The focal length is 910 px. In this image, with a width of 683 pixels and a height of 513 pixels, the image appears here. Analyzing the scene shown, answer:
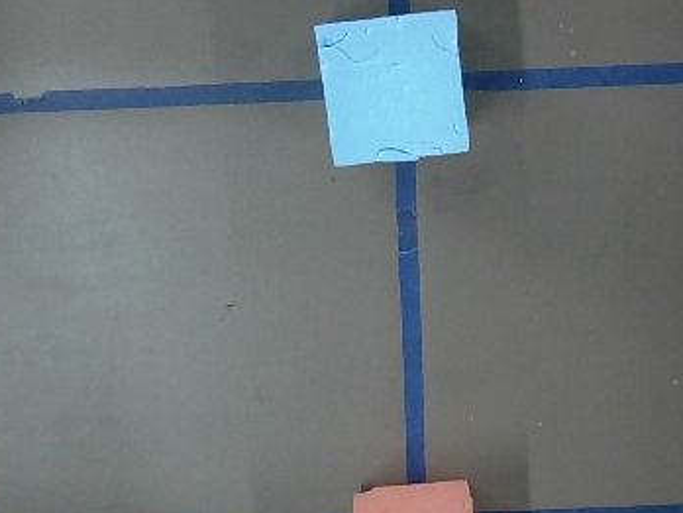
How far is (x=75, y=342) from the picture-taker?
19.13 inches

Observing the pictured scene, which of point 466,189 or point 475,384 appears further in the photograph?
point 475,384

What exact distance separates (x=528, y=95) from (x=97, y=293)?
0.242 meters

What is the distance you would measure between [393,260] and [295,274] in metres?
0.051

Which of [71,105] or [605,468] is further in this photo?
[605,468]

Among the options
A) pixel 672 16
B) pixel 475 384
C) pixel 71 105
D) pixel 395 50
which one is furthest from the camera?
pixel 475 384

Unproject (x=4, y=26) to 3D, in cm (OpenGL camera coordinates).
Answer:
(-16.2, 11.1, -44.1)

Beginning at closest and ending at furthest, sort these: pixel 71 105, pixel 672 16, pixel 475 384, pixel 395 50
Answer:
pixel 395 50 < pixel 672 16 < pixel 71 105 < pixel 475 384

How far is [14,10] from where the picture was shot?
439 mm

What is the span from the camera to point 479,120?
0.442 m

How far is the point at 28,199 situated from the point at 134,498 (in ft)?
0.566

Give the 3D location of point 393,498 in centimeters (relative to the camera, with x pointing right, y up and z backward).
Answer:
(2.8, -12.8, -48.8)

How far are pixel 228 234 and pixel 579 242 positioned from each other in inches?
7.05

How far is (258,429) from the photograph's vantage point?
0.495 metres

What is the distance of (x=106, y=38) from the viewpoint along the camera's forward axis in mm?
441

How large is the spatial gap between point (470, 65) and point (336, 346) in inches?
6.32

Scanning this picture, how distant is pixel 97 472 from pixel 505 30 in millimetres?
318

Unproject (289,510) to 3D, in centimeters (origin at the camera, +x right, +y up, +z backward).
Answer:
(-2.8, -13.9, -50.8)

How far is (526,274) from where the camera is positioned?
0.463 meters

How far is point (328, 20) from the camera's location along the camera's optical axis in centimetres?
43.2

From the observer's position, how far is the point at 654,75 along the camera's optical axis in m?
0.431

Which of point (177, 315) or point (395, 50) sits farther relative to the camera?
point (177, 315)

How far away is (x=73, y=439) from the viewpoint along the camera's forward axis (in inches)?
19.75
